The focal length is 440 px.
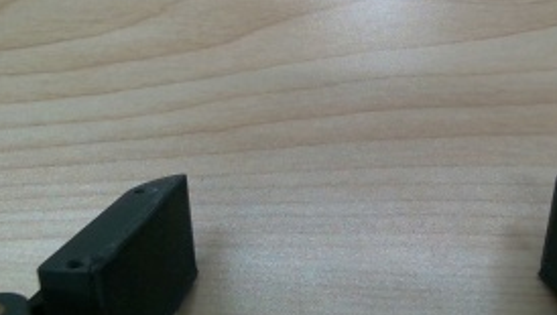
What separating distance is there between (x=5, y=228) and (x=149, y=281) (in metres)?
0.06

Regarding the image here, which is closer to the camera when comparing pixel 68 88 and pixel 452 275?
pixel 452 275

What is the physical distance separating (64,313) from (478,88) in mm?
112

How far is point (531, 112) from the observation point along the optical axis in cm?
11.5

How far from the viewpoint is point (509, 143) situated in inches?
4.38

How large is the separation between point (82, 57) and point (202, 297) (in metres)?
0.09

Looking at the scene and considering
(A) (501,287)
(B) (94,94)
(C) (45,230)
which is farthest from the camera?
(B) (94,94)

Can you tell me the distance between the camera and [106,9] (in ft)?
0.50

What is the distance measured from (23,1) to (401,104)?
5.07 inches

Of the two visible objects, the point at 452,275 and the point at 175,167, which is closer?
the point at 452,275

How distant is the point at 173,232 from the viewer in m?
0.08

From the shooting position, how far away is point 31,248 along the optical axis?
0.11 m

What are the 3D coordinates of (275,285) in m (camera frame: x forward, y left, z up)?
(0.100, 0.000, -0.029)

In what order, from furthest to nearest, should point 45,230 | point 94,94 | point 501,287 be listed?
1. point 94,94
2. point 45,230
3. point 501,287

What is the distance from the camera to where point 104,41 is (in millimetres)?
145

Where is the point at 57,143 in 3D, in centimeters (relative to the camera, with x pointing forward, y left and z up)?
(12.7, 5.9, 0.4)

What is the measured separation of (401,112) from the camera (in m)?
0.12

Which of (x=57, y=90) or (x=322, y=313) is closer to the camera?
(x=322, y=313)

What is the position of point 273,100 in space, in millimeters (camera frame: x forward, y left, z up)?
(127, 1, 16)

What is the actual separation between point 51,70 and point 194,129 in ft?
0.17

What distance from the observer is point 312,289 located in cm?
9.9

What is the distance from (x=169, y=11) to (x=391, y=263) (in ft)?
0.35

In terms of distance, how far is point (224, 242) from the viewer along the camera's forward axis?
0.11 meters
